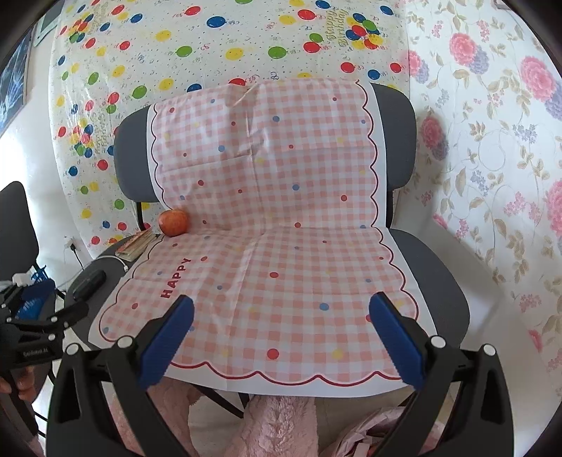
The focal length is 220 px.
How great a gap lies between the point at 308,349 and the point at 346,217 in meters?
0.338

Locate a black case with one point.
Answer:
(89, 283)

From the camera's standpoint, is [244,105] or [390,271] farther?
[244,105]

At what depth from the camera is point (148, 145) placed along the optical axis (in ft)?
1.494

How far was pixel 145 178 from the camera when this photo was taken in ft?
1.600

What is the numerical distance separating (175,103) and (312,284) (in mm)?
529

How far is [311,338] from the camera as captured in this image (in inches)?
10.49

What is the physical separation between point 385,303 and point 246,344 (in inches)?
8.76

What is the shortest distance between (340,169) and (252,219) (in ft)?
0.800

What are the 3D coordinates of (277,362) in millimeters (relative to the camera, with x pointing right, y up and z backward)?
(-4, -159, -243)

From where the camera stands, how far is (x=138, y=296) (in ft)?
1.094

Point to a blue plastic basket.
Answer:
[33, 299]

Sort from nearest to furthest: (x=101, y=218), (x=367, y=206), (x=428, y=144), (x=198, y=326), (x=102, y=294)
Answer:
(x=198, y=326) < (x=102, y=294) < (x=367, y=206) < (x=428, y=144) < (x=101, y=218)

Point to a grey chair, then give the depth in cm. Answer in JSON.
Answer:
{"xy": [436, 281], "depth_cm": 31.5}

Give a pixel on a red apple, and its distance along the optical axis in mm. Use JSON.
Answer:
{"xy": [173, 221], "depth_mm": 497}

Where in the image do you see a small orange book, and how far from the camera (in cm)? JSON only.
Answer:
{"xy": [135, 245], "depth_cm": 44.5}

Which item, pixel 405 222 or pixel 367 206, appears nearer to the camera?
pixel 367 206

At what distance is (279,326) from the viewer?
28.3 centimetres

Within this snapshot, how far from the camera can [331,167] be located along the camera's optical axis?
1.508 feet

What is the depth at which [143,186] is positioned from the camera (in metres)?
0.498

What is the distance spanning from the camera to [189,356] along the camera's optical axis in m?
0.249

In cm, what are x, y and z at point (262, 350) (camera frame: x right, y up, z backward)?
(-2.3, -14.7, -25.4)

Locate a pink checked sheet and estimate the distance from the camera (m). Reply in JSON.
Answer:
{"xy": [281, 245], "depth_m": 0.444}
